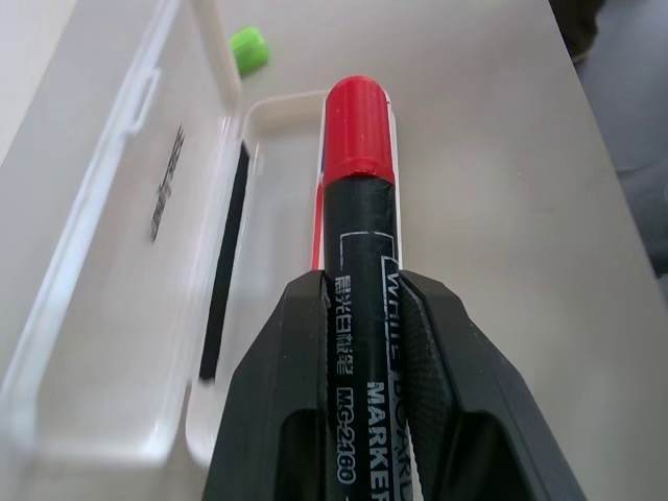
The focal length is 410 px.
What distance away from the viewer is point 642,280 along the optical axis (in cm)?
15.9

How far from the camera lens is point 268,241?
0.210m

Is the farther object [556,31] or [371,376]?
[556,31]

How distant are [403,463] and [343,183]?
6.2 cm

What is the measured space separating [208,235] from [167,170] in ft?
0.139

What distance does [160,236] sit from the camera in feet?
0.536

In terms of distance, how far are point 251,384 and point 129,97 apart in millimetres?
121

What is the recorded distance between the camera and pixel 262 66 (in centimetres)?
27.8

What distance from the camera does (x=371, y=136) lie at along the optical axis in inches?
4.21

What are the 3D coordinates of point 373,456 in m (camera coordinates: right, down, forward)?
(0.007, 0.037, 0.074)

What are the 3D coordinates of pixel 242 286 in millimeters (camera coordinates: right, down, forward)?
(-44, 17, 201)

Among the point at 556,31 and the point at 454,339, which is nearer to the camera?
the point at 454,339

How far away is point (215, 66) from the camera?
21.1 centimetres

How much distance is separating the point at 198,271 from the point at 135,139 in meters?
0.069

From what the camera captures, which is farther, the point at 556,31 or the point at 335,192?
the point at 556,31

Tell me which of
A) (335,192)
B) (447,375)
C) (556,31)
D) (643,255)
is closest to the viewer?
(447,375)

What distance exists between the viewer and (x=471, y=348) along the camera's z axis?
0.066 meters

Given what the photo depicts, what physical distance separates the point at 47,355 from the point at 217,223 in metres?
0.107

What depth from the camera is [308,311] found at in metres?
0.076

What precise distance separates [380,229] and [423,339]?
0.031 m

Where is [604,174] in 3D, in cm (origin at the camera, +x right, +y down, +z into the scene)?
(12.3, -3.5, 18.4)

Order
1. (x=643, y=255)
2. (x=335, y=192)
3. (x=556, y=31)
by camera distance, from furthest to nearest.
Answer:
1. (x=556, y=31)
2. (x=643, y=255)
3. (x=335, y=192)

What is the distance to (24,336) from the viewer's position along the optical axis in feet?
0.355
